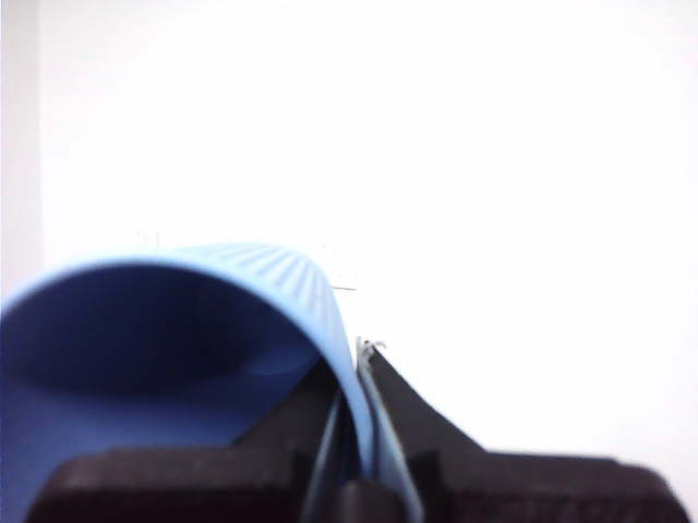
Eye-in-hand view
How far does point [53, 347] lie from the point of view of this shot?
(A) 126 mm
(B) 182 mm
A
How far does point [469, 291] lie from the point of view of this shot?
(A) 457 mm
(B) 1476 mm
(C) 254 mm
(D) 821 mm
D
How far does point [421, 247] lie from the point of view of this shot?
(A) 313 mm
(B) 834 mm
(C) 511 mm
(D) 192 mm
B
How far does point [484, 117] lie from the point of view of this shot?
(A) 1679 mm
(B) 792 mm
B
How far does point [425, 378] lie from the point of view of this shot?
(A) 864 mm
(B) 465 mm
A
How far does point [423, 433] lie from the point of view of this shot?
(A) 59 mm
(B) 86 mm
B
